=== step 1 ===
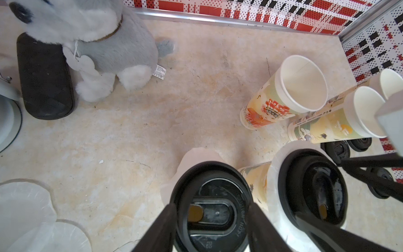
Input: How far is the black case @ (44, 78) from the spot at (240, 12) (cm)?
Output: 51.3 cm
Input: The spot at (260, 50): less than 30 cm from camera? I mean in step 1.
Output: no
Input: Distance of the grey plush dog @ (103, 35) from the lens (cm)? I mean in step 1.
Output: 21.4 cm
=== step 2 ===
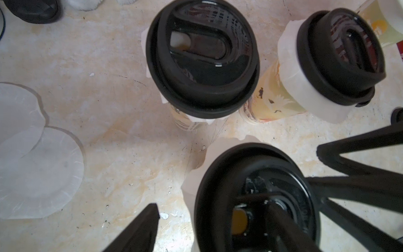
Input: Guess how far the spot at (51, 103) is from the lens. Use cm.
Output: 25.4 cm
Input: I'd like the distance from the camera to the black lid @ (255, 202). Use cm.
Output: 8.8 cm
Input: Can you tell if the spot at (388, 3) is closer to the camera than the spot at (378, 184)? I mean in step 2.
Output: no
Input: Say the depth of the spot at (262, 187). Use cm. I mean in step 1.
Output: 22.0 cm
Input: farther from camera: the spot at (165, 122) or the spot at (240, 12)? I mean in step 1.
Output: the spot at (240, 12)
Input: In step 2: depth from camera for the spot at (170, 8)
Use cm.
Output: 9.9 cm
